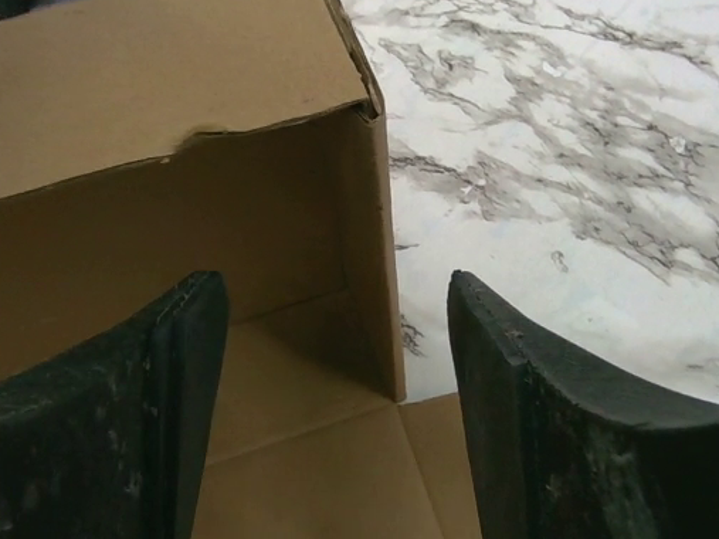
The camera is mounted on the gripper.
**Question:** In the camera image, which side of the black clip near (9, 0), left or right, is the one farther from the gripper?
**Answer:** left

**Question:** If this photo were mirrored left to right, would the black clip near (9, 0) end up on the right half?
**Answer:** yes

